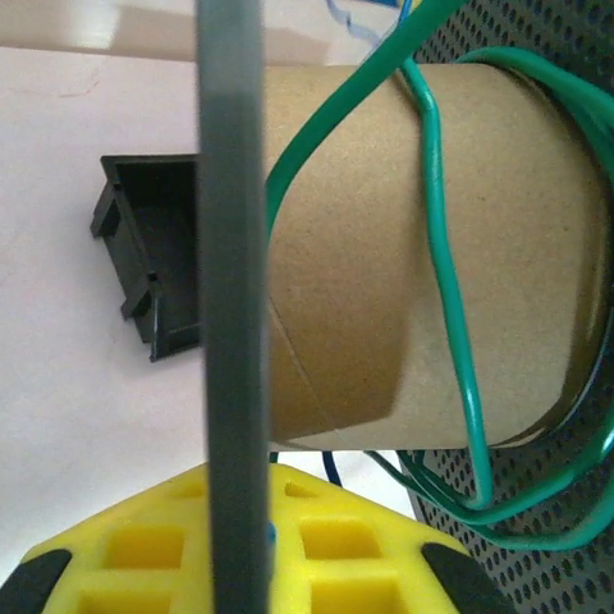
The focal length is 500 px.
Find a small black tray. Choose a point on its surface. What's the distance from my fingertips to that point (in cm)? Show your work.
Where the fingertips would meet: pixel (247, 493), depth ≈ 9.4 cm
Small black tray: pixel (145, 210), depth ≈ 53.1 cm
Ahead = object depth − fingertip depth = 53.1 − 9.4 = 43.7 cm
Right of the fingertips ≈ -10.0 cm
Down from the fingertips ≈ -13.6 cm
Distance = √(ahead² + right² + down²) = √(43.7² + (-10.0)² + (-13.6)²) = 46.8 cm
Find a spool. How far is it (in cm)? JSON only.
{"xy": [363, 380], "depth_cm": 11.2}
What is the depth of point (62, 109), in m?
0.542
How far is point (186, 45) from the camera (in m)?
0.661
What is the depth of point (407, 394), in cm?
11.3
